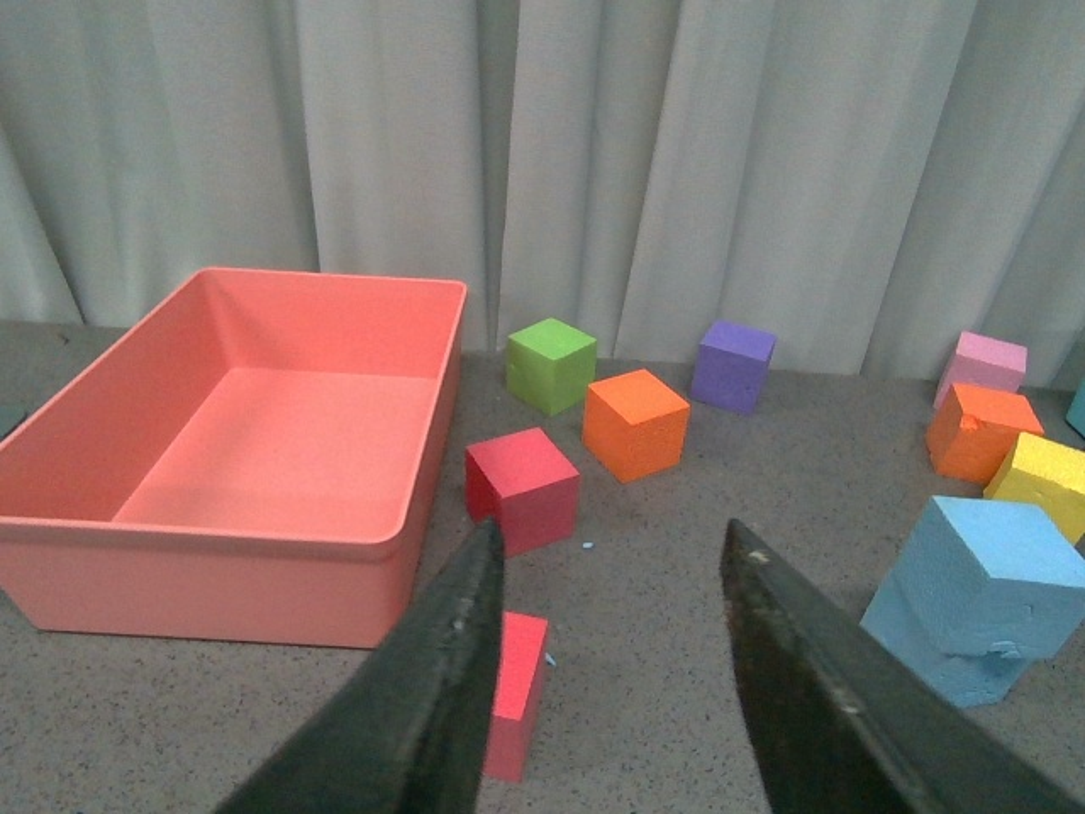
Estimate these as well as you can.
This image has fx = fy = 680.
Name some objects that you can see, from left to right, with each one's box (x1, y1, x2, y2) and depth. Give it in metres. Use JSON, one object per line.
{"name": "pink plastic bin", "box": [0, 268, 466, 648], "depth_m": 0.555}
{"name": "gray curtain", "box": [0, 0, 1085, 388], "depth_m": 0.606}
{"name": "pink block", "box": [465, 427, 580, 556], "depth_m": 0.455}
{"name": "pink block", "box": [483, 612, 548, 782], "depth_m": 0.333}
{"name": "green block", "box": [505, 319, 597, 415], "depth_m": 0.605}
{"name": "orange block", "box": [583, 370, 690, 483], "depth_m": 0.518}
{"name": "purple block", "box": [690, 321, 776, 414], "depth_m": 0.627}
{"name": "light blue block", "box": [892, 497, 1085, 660], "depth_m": 0.331}
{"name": "orange block", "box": [926, 383, 1044, 485], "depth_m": 0.559}
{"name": "pink block", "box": [934, 331, 1027, 409], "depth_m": 0.628}
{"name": "yellow block", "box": [983, 432, 1085, 544], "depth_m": 0.494}
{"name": "light blue block", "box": [1066, 380, 1085, 436], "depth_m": 0.666}

